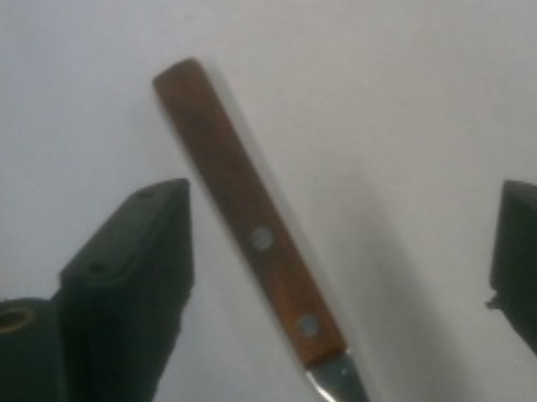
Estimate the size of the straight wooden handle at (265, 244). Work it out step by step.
Physical span ~ 9.5 cm
Edges: (173, 68), (324, 357)
Apparent span = sqrt((324 - 173)**2 + (357 - 68)**2) = 326 px
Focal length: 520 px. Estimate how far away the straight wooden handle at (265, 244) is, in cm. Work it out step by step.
Distance from the camera = focal length * physical span / apparent span = 520 * 9.5 / 326 = 15.2 cm
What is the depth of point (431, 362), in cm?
14.4
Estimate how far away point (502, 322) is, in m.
0.145
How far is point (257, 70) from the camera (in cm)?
16.8
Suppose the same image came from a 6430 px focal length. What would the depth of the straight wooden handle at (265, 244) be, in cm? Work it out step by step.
Distance from the camera = focal length * physical span / apparent span = 6430 * 9.5 / 326 = 187.4 cm
